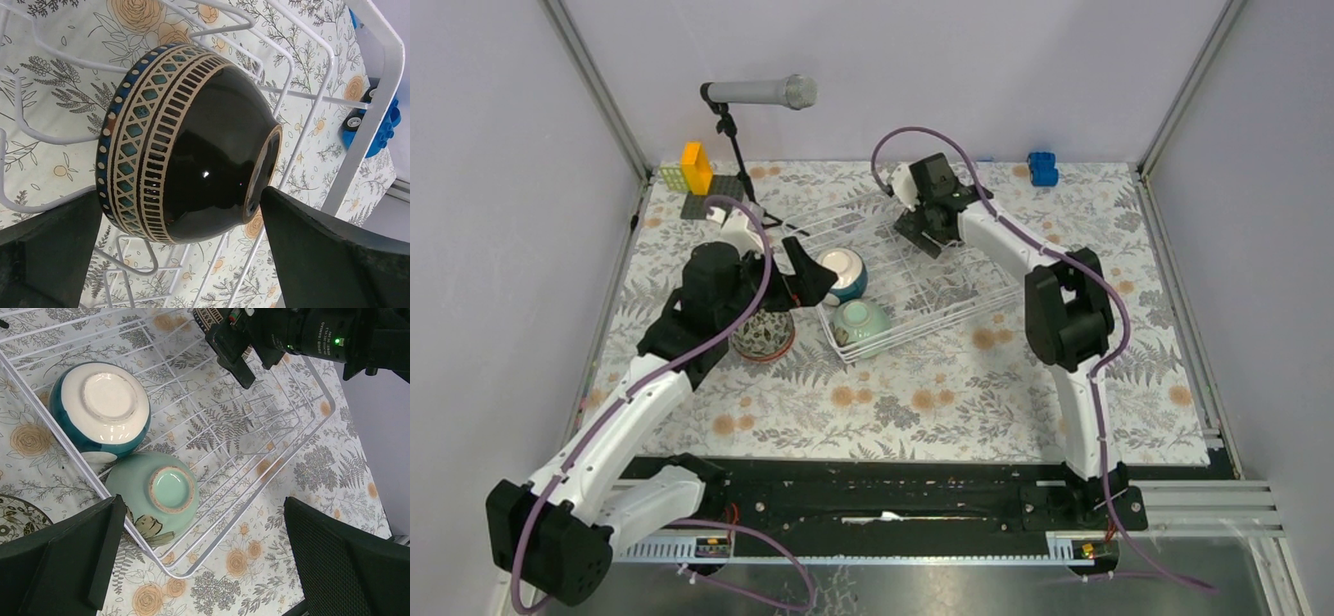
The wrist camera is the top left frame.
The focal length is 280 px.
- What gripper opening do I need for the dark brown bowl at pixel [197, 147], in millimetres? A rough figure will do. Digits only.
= 85
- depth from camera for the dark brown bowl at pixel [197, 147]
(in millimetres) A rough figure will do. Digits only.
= 110
